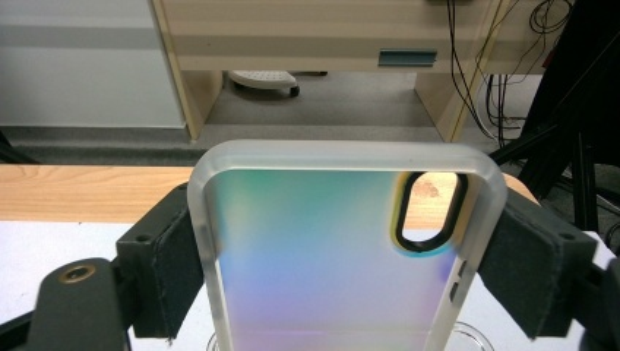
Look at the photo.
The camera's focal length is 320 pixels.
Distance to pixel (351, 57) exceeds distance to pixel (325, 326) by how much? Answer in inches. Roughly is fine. 44 inches
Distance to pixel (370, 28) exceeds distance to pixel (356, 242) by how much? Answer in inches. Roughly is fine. 42 inches
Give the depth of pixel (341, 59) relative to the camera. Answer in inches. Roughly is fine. 48 inches
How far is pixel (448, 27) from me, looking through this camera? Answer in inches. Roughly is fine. 45 inches
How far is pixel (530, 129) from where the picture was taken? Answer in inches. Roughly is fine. 42 inches
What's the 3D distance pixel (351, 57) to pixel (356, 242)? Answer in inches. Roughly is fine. 49 inches
